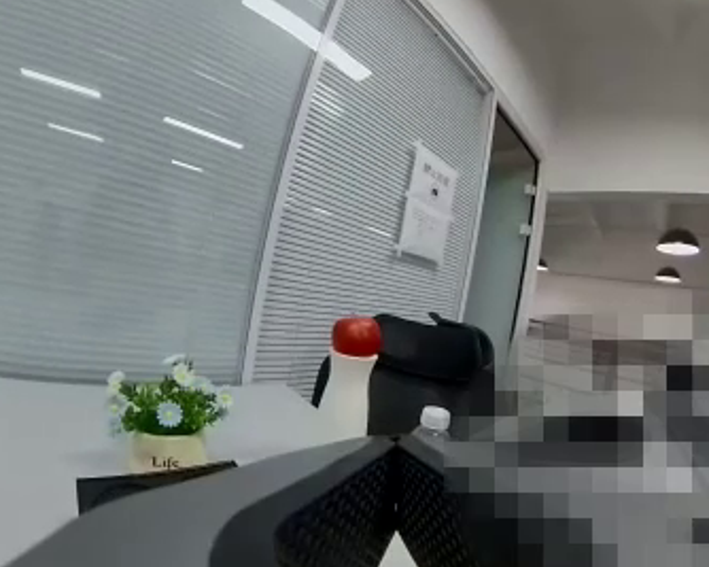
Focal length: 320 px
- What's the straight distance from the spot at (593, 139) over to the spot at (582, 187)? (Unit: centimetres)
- 45.8 cm
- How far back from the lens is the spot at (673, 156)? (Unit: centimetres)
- 159.4 cm
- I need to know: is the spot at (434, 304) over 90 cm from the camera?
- yes
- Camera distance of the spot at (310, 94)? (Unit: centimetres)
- 91.7 cm
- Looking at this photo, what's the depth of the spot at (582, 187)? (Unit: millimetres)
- 2068 mm
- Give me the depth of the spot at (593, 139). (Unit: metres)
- 2.036 m
